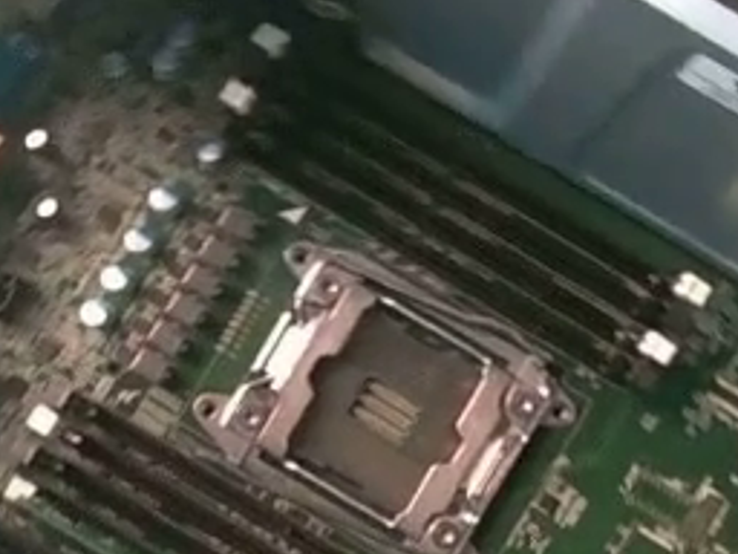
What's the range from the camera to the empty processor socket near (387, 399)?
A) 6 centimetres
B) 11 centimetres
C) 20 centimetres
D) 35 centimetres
D) 35 centimetres
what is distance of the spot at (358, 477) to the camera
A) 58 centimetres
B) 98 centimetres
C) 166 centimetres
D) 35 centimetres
D) 35 centimetres
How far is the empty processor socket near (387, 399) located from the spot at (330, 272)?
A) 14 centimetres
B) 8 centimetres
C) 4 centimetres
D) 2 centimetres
C) 4 centimetres
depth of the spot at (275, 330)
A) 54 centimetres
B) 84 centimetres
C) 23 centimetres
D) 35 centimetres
D) 35 centimetres
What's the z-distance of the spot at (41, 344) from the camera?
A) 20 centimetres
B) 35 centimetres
B) 35 centimetres
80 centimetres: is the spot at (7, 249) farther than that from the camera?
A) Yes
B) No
B) No
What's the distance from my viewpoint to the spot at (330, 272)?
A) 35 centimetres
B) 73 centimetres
A) 35 centimetres
